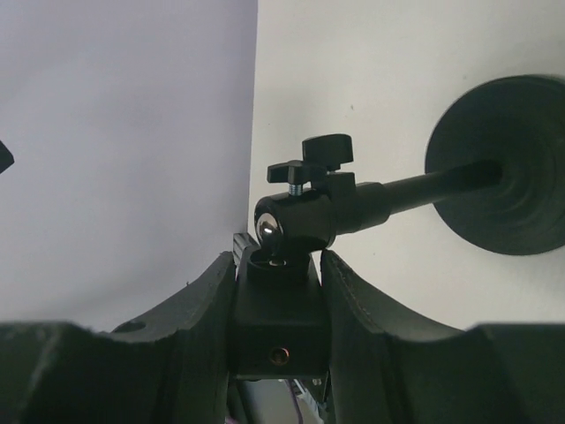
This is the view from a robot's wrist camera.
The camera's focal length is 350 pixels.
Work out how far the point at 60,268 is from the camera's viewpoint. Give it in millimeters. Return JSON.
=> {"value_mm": 656}
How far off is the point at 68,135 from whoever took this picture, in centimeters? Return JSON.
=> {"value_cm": 58}
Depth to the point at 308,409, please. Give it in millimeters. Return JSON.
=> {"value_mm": 536}
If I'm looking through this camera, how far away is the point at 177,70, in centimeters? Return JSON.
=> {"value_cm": 62}
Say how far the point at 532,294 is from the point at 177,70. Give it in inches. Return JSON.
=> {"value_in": 24}
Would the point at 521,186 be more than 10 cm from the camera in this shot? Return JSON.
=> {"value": true}
